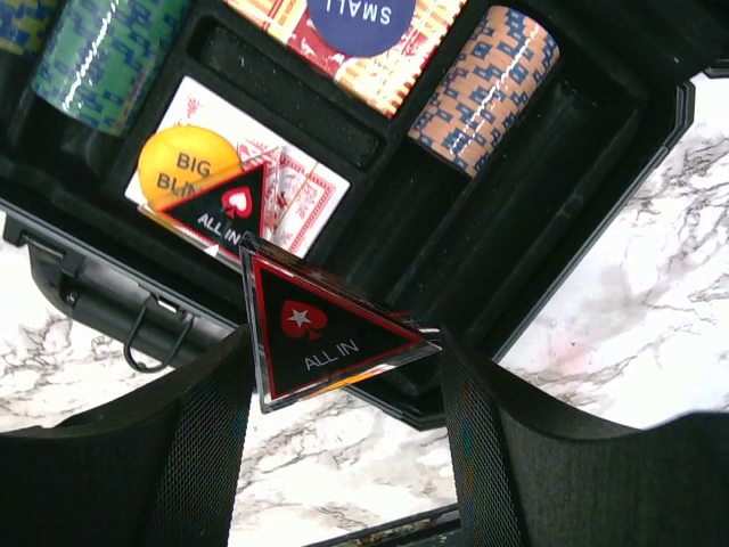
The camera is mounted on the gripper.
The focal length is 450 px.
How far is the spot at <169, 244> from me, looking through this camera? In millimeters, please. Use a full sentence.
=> Looking through the camera, the spot at <169, 244> is about 215 millimeters away.
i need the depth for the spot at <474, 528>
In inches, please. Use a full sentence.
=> The distance from the camera to the spot at <474, 528> is 4.0 inches.
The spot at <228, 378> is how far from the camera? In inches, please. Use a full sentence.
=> Along the camera's viewing axis, the spot at <228, 378> is 4.5 inches out.
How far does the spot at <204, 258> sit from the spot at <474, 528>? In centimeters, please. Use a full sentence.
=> The direct distance between the spot at <474, 528> and the spot at <204, 258> works out to 17.4 centimeters.
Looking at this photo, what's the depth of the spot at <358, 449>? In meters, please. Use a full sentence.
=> The z-distance from the camera to the spot at <358, 449> is 0.310 meters.
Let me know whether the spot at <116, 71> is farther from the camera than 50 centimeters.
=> No
